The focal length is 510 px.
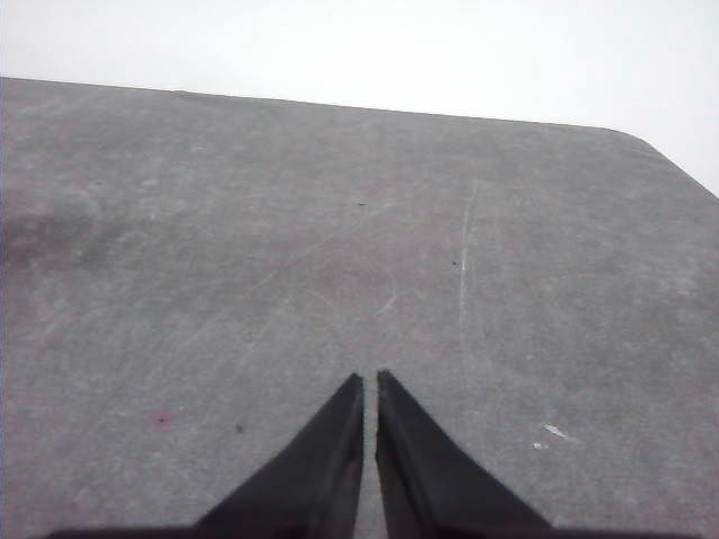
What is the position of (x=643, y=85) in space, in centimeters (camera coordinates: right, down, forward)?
(37.4, -24.3, 66.7)

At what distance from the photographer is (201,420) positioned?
248 millimetres

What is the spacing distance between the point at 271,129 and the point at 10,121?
269 millimetres

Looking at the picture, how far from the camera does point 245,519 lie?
0.226ft

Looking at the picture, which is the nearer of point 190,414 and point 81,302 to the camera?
point 190,414

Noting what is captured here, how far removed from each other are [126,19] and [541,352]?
633 mm

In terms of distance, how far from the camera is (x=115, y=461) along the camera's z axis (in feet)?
0.74

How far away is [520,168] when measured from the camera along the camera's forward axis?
55.5 cm

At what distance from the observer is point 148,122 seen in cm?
57.3

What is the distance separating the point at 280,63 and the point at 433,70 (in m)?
0.20

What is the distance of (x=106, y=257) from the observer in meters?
0.35

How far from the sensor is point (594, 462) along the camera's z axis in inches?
9.59

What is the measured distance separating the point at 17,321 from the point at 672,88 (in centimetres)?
76.2

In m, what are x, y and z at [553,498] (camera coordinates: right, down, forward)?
(0.086, 0.102, 0.226)

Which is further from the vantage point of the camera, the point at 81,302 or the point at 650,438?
the point at 81,302

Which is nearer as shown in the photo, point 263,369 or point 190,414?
point 190,414

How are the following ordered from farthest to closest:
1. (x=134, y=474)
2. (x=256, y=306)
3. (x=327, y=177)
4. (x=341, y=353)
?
(x=327, y=177)
(x=256, y=306)
(x=341, y=353)
(x=134, y=474)

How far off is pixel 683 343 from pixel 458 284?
0.15 meters

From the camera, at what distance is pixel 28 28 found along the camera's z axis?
2.126 ft

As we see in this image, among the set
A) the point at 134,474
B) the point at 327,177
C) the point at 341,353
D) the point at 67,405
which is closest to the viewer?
the point at 134,474

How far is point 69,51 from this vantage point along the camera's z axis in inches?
26.07

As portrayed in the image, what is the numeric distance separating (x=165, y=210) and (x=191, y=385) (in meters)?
0.20

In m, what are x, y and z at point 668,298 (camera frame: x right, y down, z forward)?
(0.223, 0.021, 0.367)
